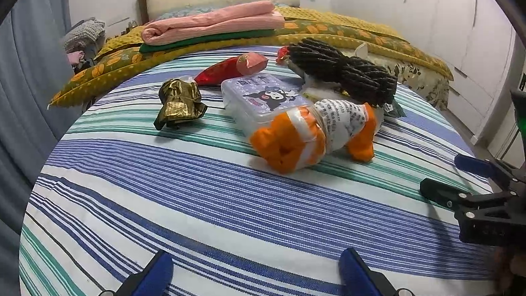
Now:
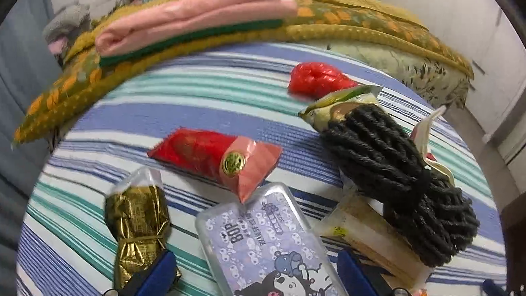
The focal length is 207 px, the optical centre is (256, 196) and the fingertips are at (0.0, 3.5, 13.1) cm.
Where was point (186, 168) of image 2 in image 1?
[213, 81]
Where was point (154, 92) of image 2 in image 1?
[182, 66]
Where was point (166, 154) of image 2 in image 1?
[199, 78]
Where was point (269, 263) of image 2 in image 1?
[262, 89]
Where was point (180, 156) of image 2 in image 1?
[209, 76]
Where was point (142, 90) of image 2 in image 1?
[172, 66]
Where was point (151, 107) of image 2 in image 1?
[180, 72]
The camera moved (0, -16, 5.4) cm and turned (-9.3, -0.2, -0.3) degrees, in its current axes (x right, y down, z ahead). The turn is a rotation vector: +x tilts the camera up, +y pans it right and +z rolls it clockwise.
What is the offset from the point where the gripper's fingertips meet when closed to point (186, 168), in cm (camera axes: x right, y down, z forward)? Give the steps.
In image 1: (213, 81)
Lens distortion: too large to triangulate
Depth by eye ≈ 15.2 cm
Right of the camera ≈ -5.4 cm
Down from the camera ≈ -2.2 cm
Offset = (right, down, depth) - fingertips = (-5.4, -2.2, 15.2) - (0.0, 3.5, 13.1) = (-5.4, -5.7, 2.1) cm
Is that point where the fingertips would close? no
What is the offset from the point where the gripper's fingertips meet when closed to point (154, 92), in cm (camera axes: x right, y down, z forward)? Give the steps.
In image 1: (182, 66)
Lens distortion: too large to triangulate
Depth by eye ≈ 22.2 cm
Right of the camera ≈ -13.3 cm
Down from the camera ≈ -13.6 cm
Offset = (right, down, depth) - fingertips = (-13.3, -13.6, 22.2) - (0.0, 3.5, 13.1) = (-13.3, -17.1, 9.1) cm
Is that point where the fingertips would close? no
